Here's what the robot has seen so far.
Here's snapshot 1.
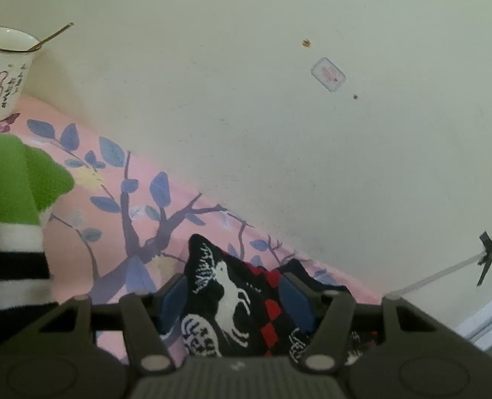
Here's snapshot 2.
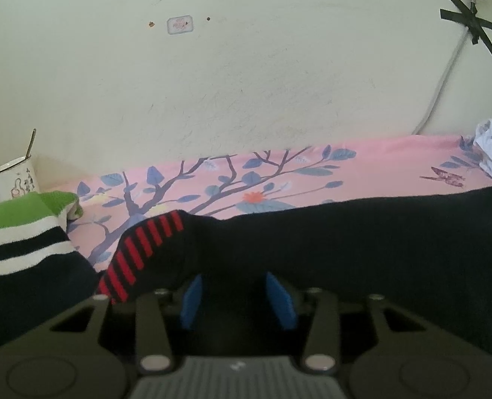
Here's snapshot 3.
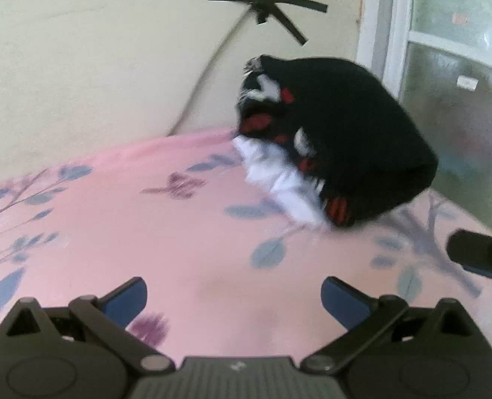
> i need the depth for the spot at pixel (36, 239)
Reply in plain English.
From where the picture was taken, the spot at pixel (36, 239) is about 22.1 centimetres away.
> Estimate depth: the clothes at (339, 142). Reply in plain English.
From the viewpoint of this photo, the clothes at (339, 142) is 26.2 centimetres away.
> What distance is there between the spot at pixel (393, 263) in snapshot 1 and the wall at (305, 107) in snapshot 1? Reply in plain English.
Straight-line distance, the spot at pixel (393, 263) in snapshot 1 to the wall at (305, 107) in snapshot 1: 28.2 centimetres.
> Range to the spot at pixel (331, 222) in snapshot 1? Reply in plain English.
The spot at pixel (331, 222) in snapshot 1 has a depth from the camera of 35.2 centimetres.
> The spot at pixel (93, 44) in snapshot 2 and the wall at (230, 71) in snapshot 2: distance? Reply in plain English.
The direct distance between the spot at pixel (93, 44) in snapshot 2 and the wall at (230, 71) in snapshot 2 works out to 20.5 centimetres.
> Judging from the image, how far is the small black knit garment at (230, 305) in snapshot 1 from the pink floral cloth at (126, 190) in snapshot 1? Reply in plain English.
The distance of the small black knit garment at (230, 305) in snapshot 1 from the pink floral cloth at (126, 190) in snapshot 1 is about 15.1 centimetres.
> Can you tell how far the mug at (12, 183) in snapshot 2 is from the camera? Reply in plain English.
The range from the camera to the mug at (12, 183) in snapshot 2 is 30.7 centimetres.
